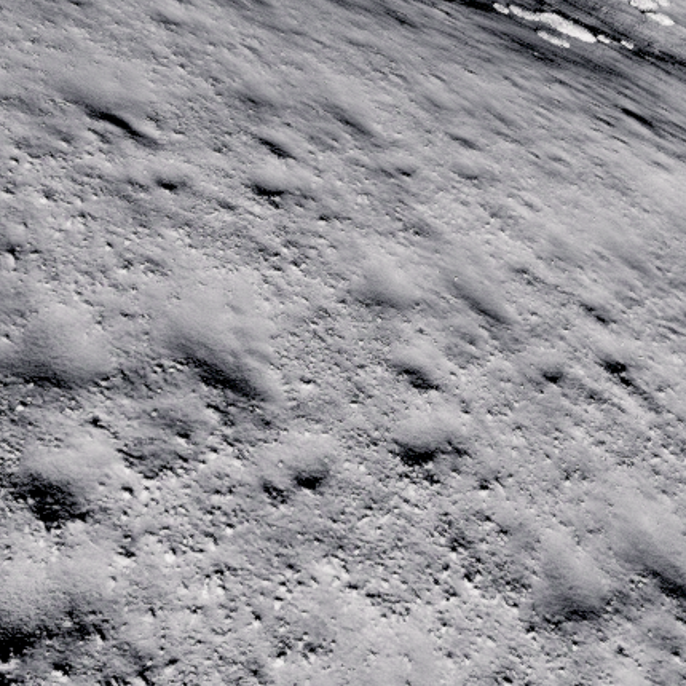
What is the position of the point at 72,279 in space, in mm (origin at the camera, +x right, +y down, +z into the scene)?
(-2845, -657, 5166)

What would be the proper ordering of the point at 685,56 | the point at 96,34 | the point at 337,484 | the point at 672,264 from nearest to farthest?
the point at 337,484 < the point at 96,34 < the point at 672,264 < the point at 685,56

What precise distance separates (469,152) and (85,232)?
289 inches

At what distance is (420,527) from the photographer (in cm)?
537

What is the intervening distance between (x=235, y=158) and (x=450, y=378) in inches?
170

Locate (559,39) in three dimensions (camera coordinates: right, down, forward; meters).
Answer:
(6.76, -9.61, 16.70)

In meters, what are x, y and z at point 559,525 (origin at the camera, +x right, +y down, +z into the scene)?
(2.50, 2.14, 6.15)

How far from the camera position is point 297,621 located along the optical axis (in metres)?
4.39

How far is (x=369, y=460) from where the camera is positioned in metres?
5.53

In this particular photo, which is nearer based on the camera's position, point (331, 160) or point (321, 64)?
point (331, 160)

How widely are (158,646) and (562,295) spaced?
7600 millimetres

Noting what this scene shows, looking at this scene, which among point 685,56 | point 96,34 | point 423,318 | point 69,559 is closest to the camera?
point 69,559

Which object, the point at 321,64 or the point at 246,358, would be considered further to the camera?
the point at 321,64

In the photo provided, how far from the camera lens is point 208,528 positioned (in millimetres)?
4467

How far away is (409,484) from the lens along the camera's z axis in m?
5.59

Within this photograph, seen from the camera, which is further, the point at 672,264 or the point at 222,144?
the point at 672,264

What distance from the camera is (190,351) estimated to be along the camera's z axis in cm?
531

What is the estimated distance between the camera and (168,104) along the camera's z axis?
24.0ft

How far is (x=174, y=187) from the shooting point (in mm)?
6465

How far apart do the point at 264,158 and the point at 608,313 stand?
6.19 metres

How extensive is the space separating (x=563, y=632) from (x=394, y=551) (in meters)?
2.02

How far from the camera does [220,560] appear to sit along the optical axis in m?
4.37

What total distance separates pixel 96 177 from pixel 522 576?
21.9 feet
